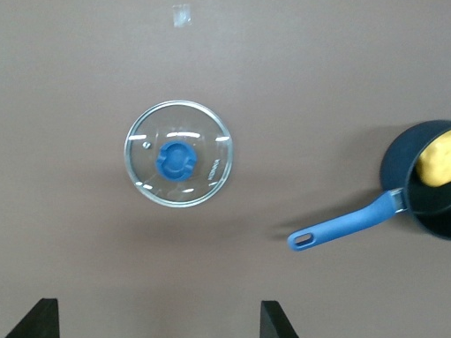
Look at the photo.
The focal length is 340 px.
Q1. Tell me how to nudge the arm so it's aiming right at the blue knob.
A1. Shift 0.1 centimeters right and 5.8 centimeters up.

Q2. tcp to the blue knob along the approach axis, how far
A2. 34.5 centimeters in the pointing direction.

